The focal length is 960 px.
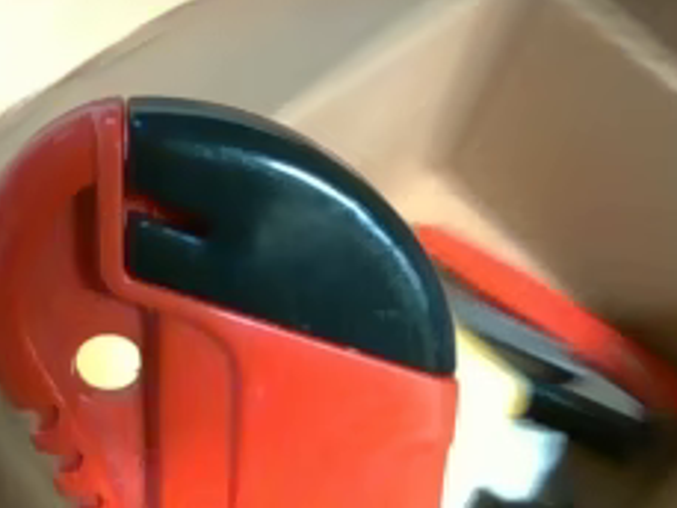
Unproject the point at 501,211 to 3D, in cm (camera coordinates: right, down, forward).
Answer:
(5.5, -1.4, 34.2)

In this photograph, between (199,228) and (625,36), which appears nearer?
(199,228)

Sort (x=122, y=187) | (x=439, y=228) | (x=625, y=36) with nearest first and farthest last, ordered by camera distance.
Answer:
(x=122, y=187) → (x=625, y=36) → (x=439, y=228)

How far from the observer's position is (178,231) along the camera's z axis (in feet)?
0.224

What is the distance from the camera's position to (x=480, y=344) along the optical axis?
12.13 inches

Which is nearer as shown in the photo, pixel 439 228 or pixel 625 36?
pixel 625 36

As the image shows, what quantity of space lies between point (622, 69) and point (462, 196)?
0.297 ft

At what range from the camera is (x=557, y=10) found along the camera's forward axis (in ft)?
0.903

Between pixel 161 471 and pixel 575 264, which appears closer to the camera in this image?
pixel 161 471

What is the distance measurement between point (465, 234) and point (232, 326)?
11.04 inches

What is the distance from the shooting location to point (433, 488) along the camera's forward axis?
7.6cm

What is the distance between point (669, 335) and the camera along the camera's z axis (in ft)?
1.030

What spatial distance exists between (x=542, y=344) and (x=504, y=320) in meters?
0.014

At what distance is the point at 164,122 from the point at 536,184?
10.39 inches

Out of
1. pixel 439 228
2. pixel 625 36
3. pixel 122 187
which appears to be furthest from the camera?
pixel 439 228

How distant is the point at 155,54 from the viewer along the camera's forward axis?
0.329 m

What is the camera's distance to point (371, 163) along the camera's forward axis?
1.004 ft

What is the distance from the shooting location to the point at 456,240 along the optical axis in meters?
0.320

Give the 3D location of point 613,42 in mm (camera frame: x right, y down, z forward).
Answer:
(72, -55, 267)

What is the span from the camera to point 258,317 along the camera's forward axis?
0.230 feet

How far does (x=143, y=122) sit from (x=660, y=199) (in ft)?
0.797

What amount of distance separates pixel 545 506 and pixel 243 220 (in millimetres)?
250

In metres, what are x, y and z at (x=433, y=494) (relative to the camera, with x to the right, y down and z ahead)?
(0.007, 0.019, 0.076)
